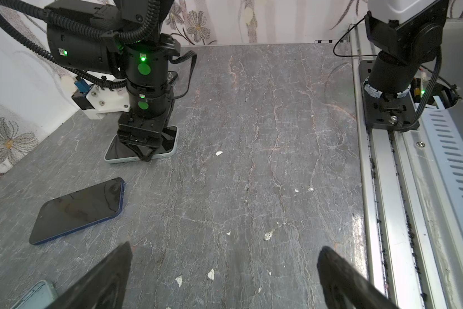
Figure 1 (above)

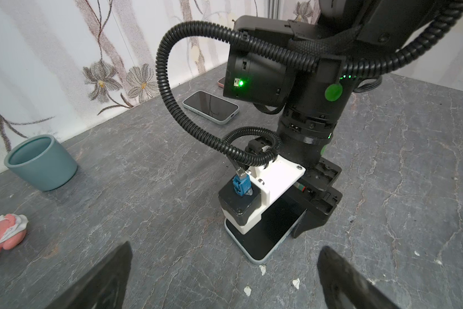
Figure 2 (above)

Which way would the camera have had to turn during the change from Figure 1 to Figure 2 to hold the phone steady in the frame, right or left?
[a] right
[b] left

[a]

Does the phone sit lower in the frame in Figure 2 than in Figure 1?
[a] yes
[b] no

[b]

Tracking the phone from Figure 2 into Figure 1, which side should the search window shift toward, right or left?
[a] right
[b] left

[b]

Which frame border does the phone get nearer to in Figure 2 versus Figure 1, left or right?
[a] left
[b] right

[b]

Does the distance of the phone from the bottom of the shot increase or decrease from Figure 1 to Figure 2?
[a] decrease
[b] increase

[b]

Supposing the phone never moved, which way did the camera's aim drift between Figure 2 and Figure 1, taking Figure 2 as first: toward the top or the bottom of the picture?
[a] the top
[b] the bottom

[a]

